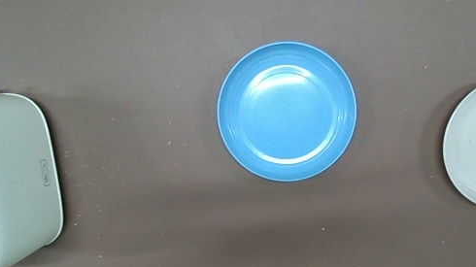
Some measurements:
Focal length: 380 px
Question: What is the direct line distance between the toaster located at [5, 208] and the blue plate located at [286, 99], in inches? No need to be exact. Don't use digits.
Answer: Fifteen inches.

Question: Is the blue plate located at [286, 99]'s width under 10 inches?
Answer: Yes.

